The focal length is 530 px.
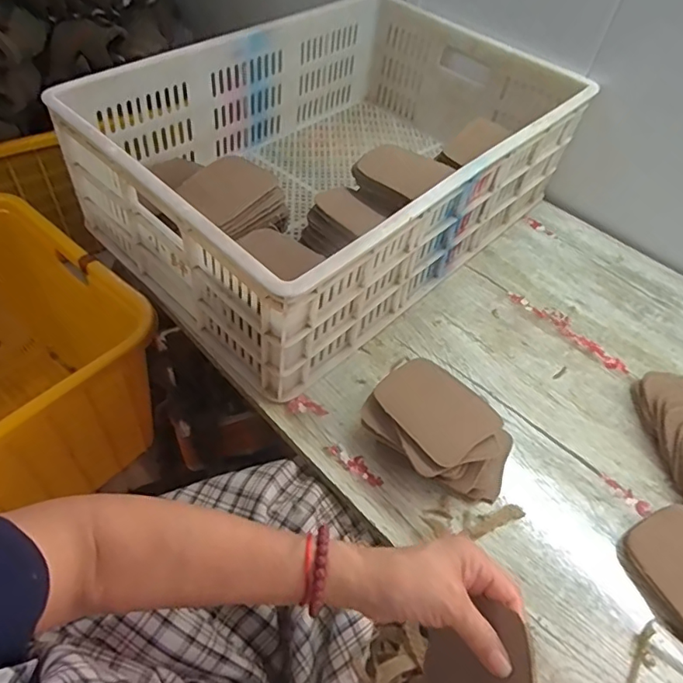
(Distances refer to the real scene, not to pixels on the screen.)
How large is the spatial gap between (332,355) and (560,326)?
1.027 ft

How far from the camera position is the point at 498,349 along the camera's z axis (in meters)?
0.67

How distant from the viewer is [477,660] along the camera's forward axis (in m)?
0.37

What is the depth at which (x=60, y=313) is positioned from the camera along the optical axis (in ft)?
4.30

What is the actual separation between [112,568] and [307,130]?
829mm

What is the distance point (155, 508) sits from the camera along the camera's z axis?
363 millimetres

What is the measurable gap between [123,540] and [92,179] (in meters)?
0.48

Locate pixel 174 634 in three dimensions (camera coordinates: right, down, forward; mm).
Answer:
(-141, 247, 440)

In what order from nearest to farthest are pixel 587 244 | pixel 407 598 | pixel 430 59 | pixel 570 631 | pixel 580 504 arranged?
pixel 407 598, pixel 570 631, pixel 580 504, pixel 587 244, pixel 430 59

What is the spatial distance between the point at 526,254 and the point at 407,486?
439 millimetres

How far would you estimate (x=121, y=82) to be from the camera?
0.64 m

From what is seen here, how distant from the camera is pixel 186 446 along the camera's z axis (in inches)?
38.87

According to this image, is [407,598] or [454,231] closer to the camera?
[407,598]

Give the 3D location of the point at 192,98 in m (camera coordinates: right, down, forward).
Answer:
(-0.216, -0.352, 0.751)

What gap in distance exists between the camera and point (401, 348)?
2.158ft

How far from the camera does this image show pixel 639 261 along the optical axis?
820 mm

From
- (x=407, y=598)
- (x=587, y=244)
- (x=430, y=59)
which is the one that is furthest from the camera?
(x=430, y=59)

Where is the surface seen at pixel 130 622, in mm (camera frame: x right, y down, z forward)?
(-175, 233, 431)

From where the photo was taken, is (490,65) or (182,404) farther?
(182,404)

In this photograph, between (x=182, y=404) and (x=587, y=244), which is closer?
(x=587, y=244)

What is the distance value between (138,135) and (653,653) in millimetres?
820

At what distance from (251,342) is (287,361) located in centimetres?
4.5

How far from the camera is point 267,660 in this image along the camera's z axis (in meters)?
0.47
